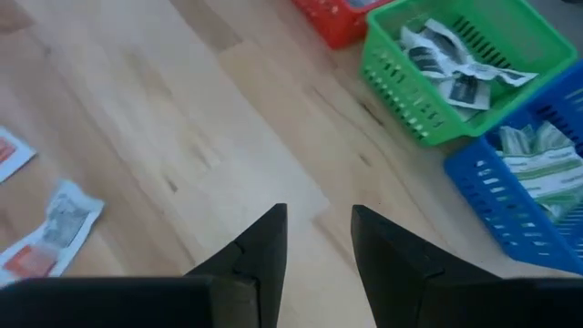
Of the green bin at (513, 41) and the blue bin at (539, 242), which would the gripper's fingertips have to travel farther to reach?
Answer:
The green bin
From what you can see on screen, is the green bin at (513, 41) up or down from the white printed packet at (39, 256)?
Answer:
Up
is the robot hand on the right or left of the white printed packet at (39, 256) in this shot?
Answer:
Right
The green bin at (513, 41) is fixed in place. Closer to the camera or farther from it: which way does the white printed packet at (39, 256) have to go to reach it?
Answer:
Farther
